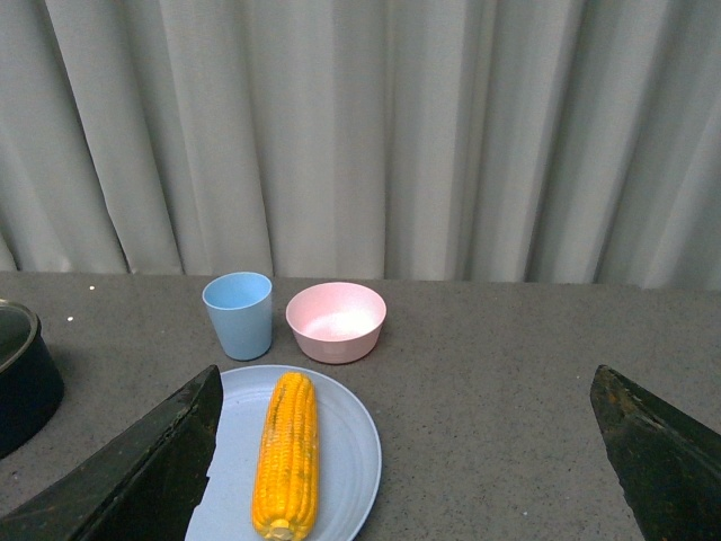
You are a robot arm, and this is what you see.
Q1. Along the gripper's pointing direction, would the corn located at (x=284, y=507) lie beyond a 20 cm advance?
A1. no

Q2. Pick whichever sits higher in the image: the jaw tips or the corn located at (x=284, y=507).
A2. the jaw tips

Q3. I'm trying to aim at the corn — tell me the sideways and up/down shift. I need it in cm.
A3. left 6.4 cm / down 23.6 cm

